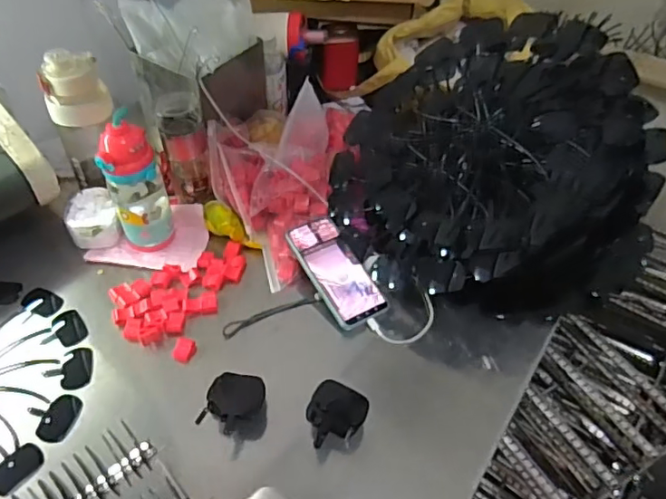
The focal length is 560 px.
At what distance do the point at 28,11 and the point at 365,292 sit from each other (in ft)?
2.371

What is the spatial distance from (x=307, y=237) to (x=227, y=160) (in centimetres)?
16.7

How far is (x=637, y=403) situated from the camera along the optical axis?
0.885m

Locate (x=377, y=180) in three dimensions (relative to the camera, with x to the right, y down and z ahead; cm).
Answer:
(6.4, -10.6, 85.3)

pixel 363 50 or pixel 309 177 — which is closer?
pixel 309 177

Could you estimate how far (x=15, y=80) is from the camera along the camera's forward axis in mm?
899

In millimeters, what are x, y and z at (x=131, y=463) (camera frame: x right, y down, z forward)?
(-202, 213, 544)

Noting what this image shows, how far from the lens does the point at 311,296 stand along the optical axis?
2.529ft

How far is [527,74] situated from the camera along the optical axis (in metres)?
0.732

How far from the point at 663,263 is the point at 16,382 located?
1.226 meters

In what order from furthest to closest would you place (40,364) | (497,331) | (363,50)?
1. (363,50)
2. (497,331)
3. (40,364)

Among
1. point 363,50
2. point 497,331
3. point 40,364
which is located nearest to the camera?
point 40,364

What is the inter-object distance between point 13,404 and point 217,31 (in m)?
0.600

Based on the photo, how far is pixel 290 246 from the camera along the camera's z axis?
763 millimetres

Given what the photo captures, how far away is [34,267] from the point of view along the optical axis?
804 millimetres

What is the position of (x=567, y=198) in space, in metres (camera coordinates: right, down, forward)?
(0.287, -0.064, 0.713)

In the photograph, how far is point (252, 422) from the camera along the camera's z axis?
0.648 meters

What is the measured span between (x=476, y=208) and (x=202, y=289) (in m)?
0.381

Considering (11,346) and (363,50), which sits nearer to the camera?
(11,346)

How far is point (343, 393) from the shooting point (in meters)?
0.635

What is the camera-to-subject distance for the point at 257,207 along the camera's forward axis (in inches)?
31.69

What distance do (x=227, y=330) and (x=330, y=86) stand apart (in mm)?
600
